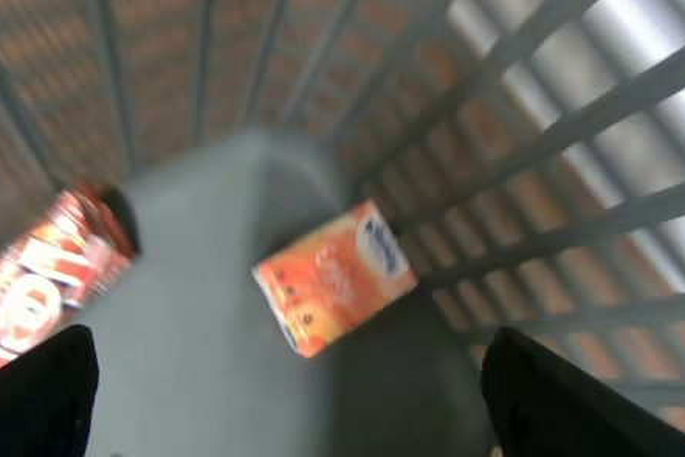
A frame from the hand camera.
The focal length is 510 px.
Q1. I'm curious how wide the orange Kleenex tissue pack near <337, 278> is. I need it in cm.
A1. 5.2 centimeters.

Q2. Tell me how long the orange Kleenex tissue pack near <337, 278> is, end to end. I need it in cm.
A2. 7.4 centimeters.

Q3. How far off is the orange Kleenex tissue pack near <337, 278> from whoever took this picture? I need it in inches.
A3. 9.9 inches.

